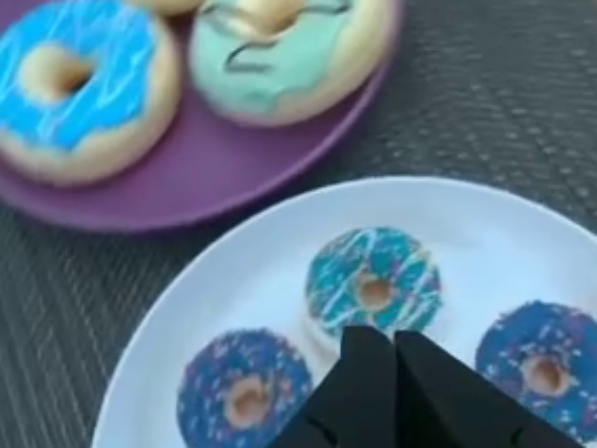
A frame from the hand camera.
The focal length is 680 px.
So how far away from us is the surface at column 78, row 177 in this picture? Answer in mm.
I'd estimate 267 millimeters.
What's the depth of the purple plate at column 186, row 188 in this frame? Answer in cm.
27.1 centimeters or so.
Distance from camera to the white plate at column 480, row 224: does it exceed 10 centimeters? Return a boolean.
True
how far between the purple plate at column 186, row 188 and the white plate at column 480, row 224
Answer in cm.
roughly 11.3 centimeters
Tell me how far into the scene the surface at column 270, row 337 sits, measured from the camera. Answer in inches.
Roughly 9.0 inches from the viewpoint.
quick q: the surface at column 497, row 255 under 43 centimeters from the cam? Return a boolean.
True
